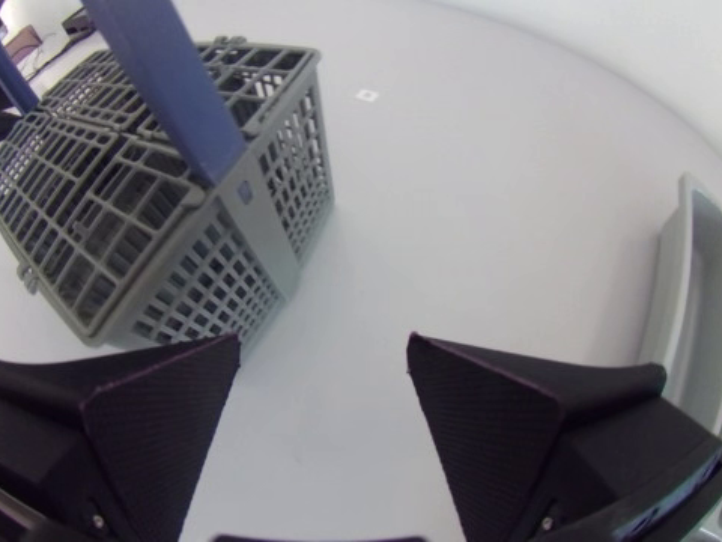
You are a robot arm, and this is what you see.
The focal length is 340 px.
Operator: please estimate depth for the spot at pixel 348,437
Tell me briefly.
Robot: Relative to the camera, the spot at pixel 348,437 sits at a depth of 174mm.
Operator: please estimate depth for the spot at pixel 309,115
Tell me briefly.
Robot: Relative to the camera, the spot at pixel 309,115 sits at a depth of 155mm.
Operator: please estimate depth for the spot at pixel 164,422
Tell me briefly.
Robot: Relative to the camera, the spot at pixel 164,422 sits at a depth of 60mm.
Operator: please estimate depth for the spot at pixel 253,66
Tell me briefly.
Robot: Relative to the camera, the spot at pixel 253,66 sits at a depth of 139mm.
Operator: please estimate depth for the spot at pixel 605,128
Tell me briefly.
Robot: Relative to the camera, the spot at pixel 605,128 sits at a depth of 267mm.
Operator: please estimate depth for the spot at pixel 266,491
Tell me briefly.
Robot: Relative to the camera, the spot at pixel 266,491 sits at a depth of 160mm.
